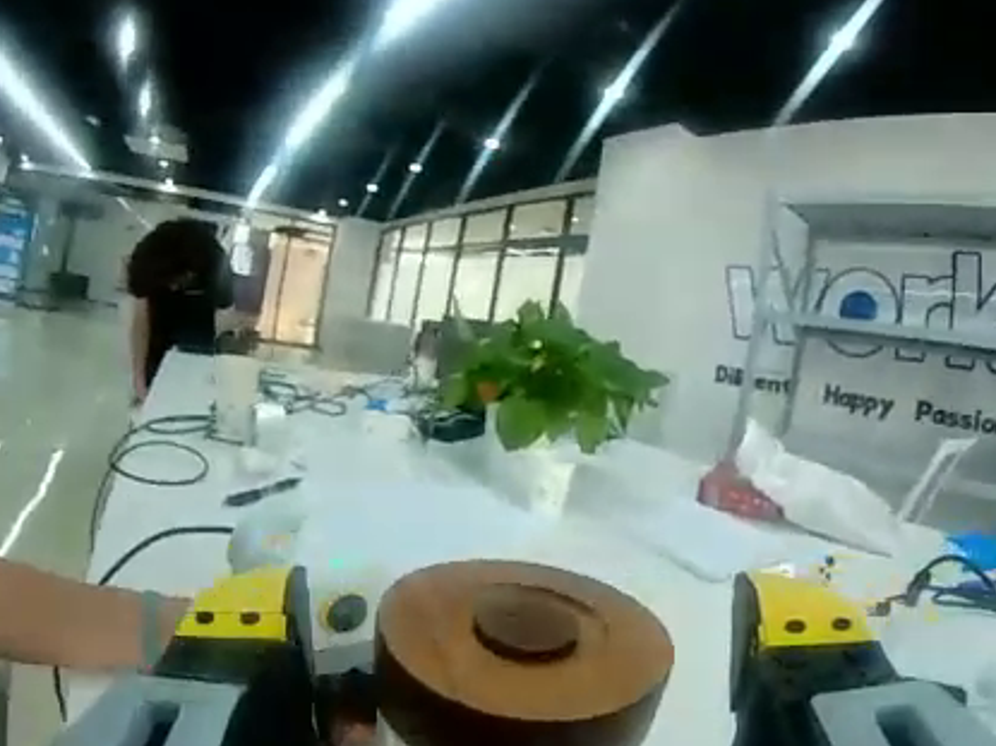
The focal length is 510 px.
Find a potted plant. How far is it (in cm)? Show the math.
Pixel: (555, 392)
Edge pixels: (486, 338), (602, 446)
Size in pixels = sqrt((602 - 486)^2 + (446 - 338)^2) = 158 px
Physical size ≈ 26.3 cm
Depth = focal length * physical size / size in pixels = 510 * 26.3 / 158 = 84.9 cm
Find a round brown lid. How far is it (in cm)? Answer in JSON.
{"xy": [524, 672], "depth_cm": 9.2}
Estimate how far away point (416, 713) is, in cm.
6.7
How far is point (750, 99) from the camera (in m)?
2.975
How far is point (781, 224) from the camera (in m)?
2.713
